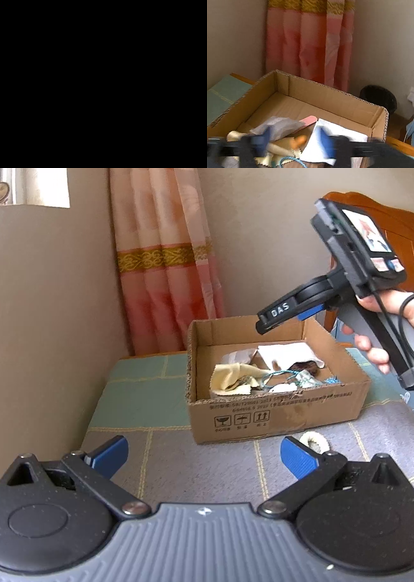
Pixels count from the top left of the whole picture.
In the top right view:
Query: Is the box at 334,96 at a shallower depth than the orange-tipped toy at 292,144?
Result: No
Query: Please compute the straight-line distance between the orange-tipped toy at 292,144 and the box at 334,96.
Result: Roughly 12.2 cm
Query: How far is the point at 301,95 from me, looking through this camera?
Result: Roughly 33.3 cm
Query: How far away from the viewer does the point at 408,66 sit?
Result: Roughly 82.6 cm
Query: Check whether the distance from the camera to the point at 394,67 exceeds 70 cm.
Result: Yes
